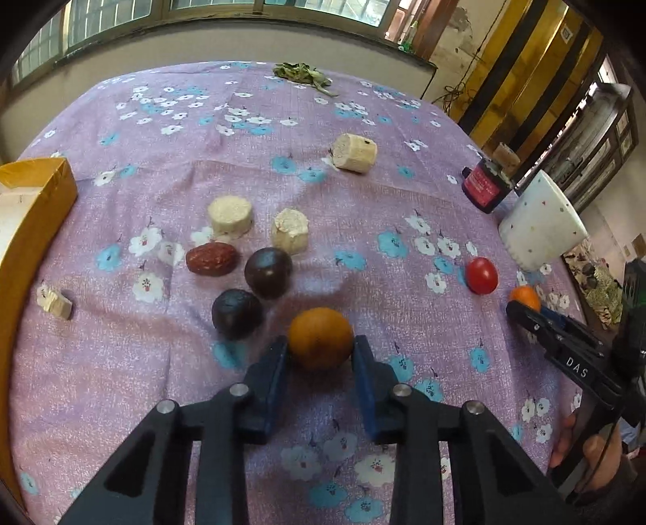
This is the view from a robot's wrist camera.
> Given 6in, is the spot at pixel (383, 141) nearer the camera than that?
no
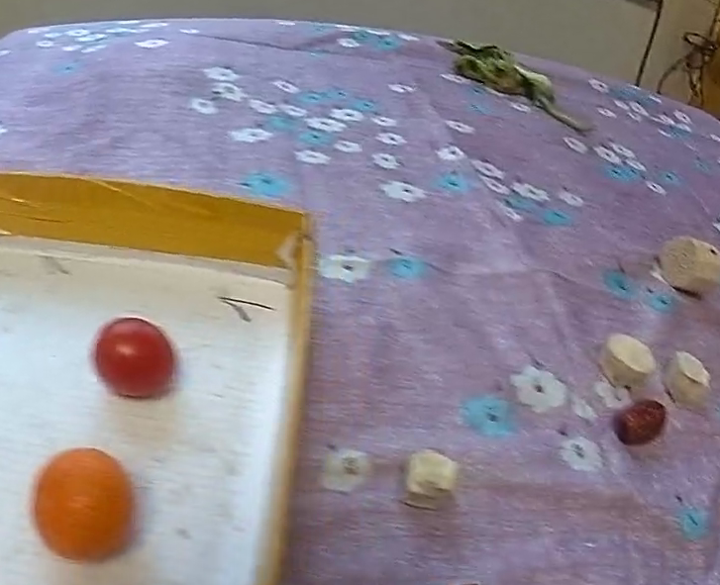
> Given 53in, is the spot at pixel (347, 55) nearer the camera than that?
yes
